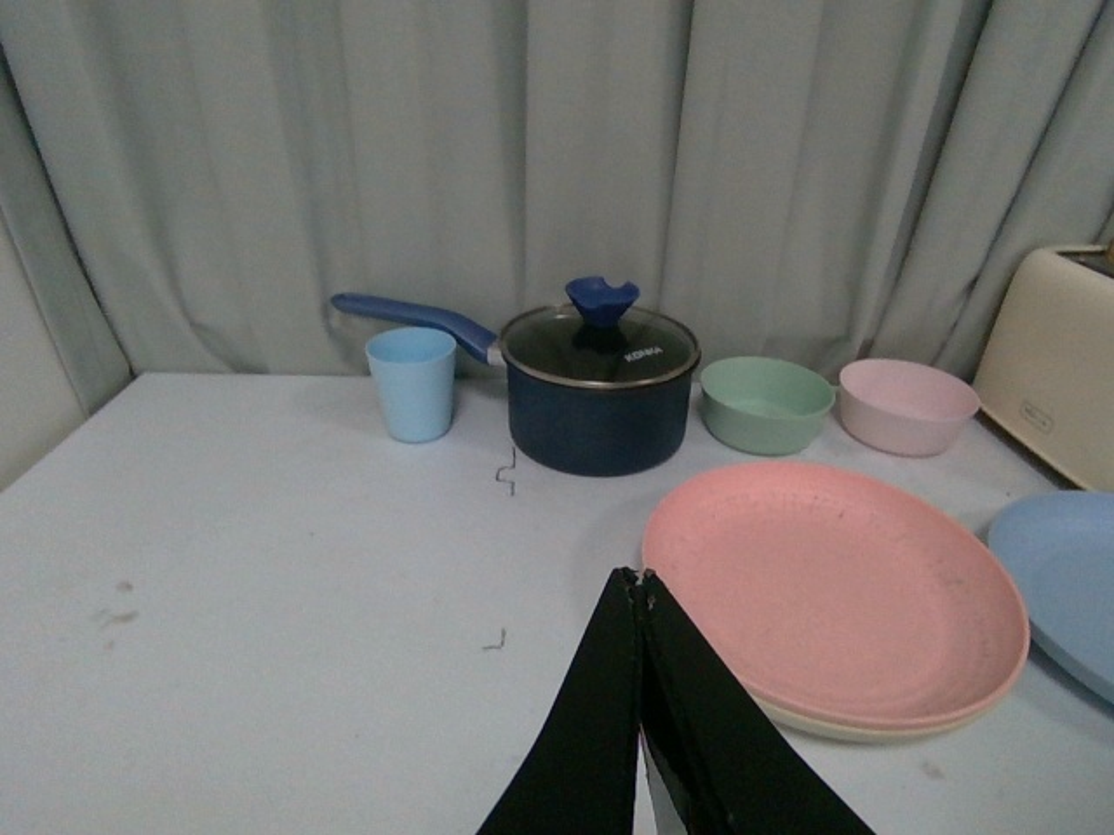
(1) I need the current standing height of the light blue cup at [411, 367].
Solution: Approximately 85 millimeters.
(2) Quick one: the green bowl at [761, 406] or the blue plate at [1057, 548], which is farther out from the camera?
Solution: The green bowl.
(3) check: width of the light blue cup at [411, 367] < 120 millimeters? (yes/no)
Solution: Yes.
